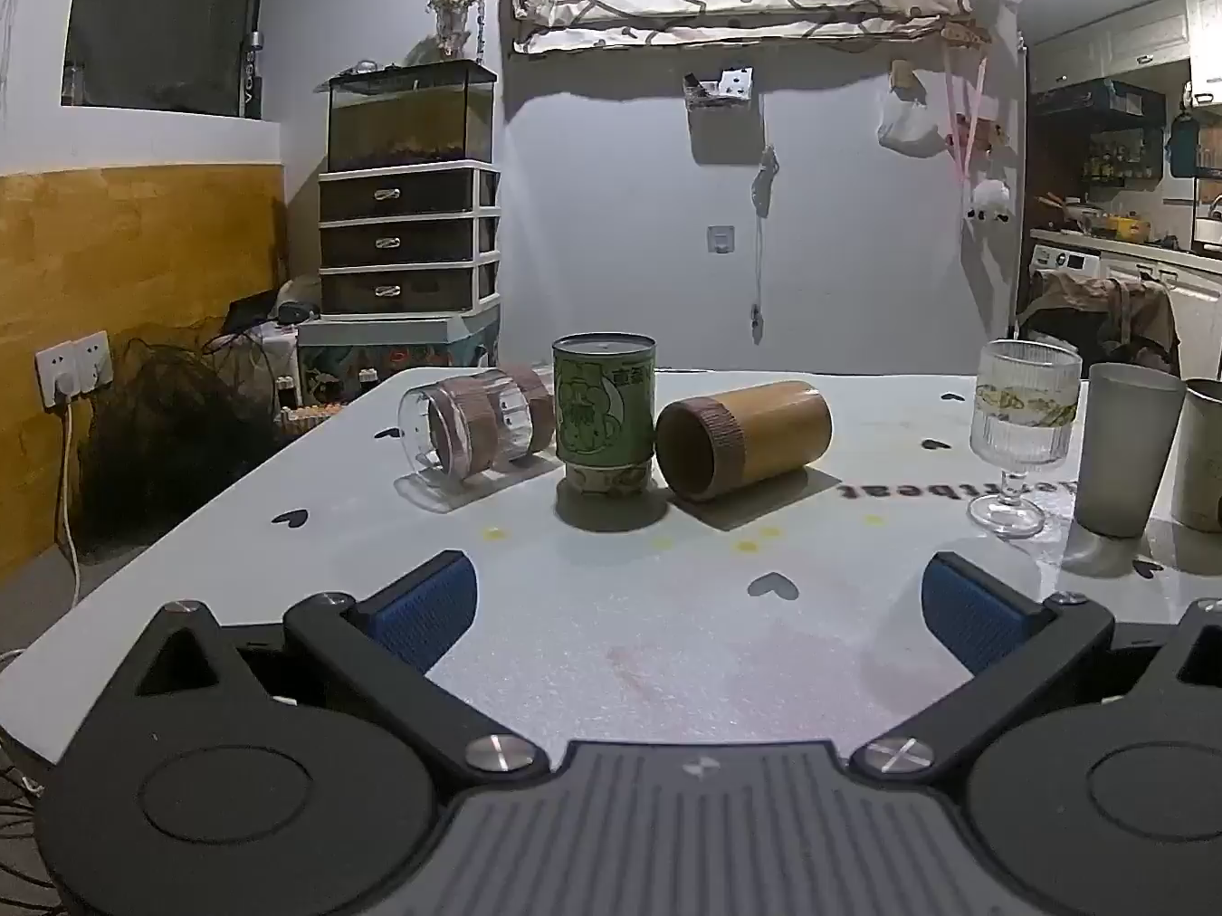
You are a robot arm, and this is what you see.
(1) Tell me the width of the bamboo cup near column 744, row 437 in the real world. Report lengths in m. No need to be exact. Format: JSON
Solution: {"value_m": 0.07}
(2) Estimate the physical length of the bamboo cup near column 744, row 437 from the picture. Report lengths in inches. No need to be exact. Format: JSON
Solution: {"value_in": 5}
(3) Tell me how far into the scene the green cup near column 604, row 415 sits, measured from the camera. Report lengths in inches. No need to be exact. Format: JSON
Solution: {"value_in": 18}
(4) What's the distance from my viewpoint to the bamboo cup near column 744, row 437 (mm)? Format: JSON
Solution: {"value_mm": 455}
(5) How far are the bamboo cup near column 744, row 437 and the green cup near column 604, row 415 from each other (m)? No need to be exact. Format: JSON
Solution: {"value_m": 0.10}
